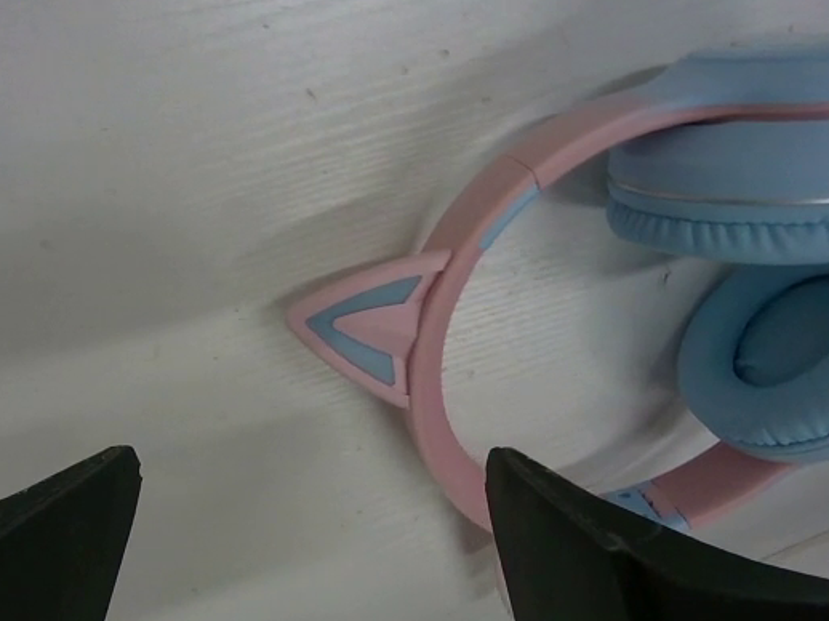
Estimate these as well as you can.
Is the pink cat-ear headband located on the left relative to the gripper in this image?
1. No 2. Yes
Answer:
1. No
Measure the sideways offset of the ear cup at (x=730, y=191) from the jaws.
1. right by 10.9cm 2. left by 10.9cm
Answer:
1. right by 10.9cm
How much farther forward along the gripper's pointing direction is the ear cup at (x=730, y=191) than the fingertips?
1. 1.4cm 2. 6.4cm 3. 3.0cm 4. 0.6cm
Answer:
2. 6.4cm
